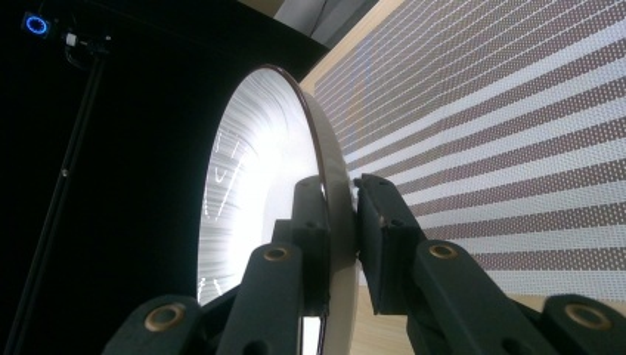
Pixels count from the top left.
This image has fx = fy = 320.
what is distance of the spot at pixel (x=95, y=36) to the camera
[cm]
The camera is 125 cm from the spot at pixel (x=95, y=36).
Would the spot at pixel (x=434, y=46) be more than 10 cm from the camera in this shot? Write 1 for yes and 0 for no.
1
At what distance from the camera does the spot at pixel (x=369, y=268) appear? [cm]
Estimated at 8 cm.
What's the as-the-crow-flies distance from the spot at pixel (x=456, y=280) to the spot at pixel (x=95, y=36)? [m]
They're about 1.58 m apart.
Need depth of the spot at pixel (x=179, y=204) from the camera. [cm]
Its depth is about 129 cm.
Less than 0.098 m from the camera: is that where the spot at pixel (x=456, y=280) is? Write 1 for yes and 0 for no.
1
